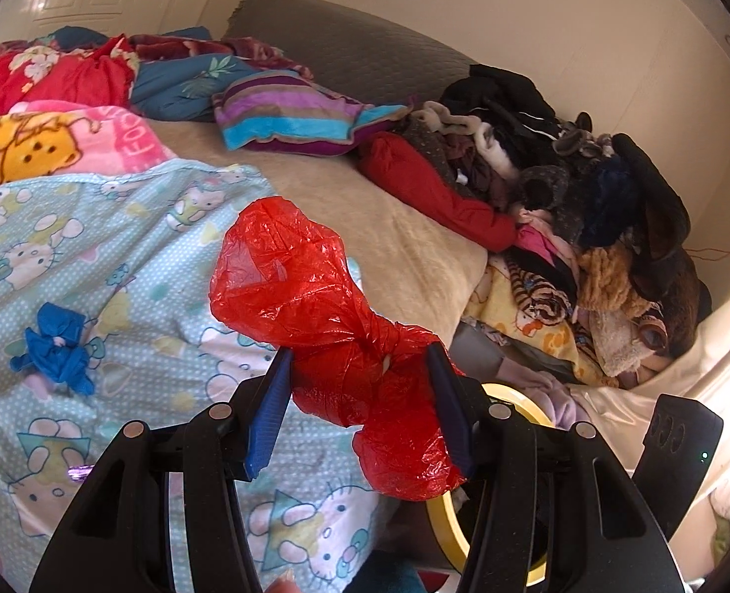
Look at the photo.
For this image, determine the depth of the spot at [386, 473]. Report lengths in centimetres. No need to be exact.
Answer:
11 cm
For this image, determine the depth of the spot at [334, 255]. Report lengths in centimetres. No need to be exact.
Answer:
12 cm
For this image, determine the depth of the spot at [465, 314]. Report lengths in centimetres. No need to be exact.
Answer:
88 cm
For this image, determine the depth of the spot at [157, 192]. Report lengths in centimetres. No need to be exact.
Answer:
33 cm
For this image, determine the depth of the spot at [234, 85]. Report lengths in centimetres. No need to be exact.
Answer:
56 cm
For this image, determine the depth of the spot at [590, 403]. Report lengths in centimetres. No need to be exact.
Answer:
66 cm
